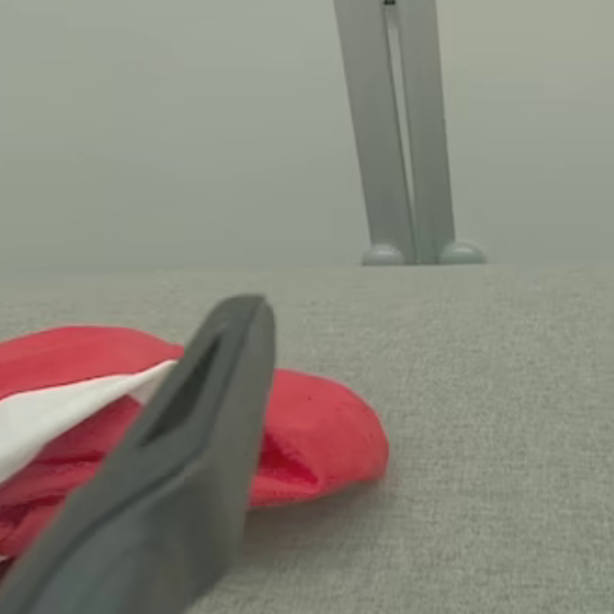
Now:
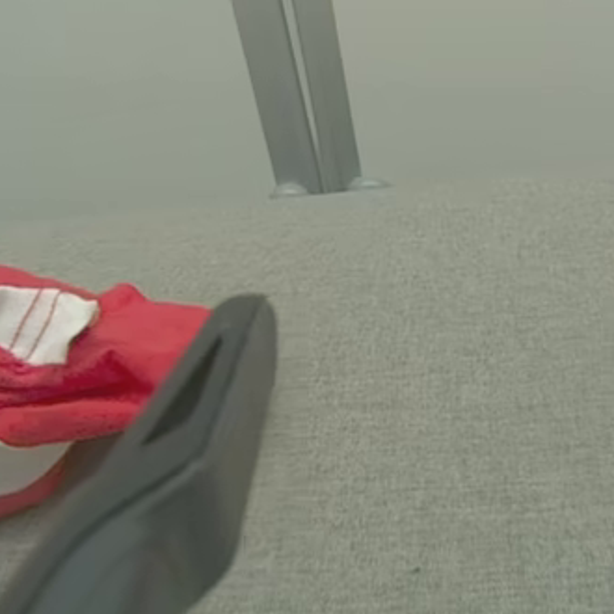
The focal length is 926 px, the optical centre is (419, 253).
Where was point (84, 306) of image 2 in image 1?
hidden
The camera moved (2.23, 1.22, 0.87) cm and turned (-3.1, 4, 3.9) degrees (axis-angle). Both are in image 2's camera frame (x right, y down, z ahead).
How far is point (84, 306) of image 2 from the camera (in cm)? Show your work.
In image 1: hidden, so can't triangulate
Depth by eye ≈ 25.5 cm
